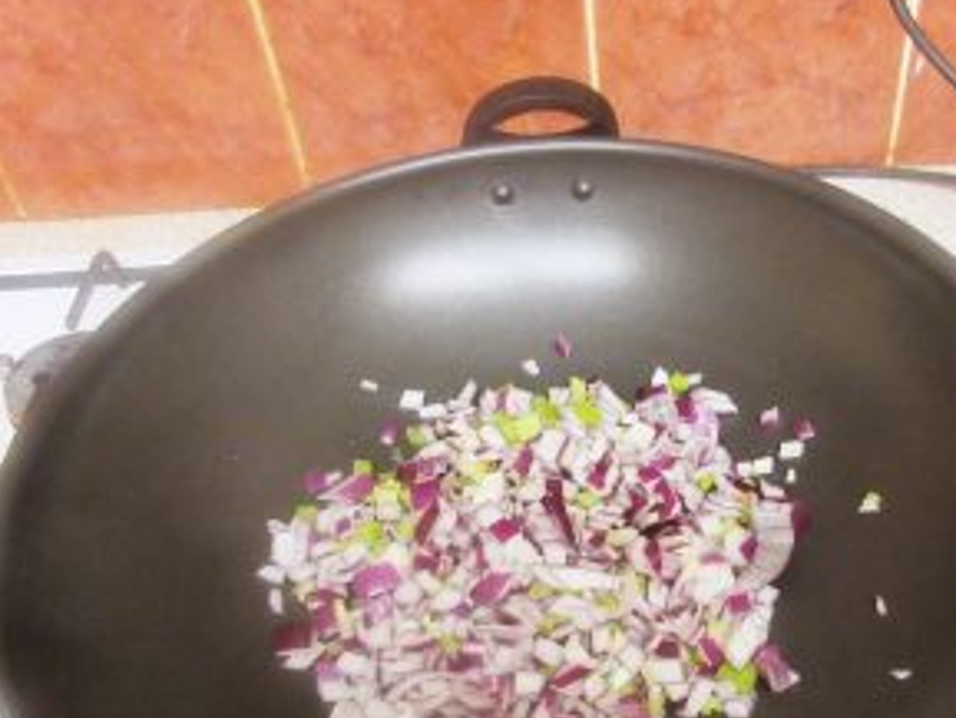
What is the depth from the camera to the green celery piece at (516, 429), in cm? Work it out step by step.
Edges: (496, 428), (542, 428)
True span across the line of sight: about 2.9 cm
Span in pixels = 542 - 496 = 46 px
Focal length: about 1120 px
Distance = focal length * true span / span in pixels = 1120 * 2.9 / 46 = 70.6 cm
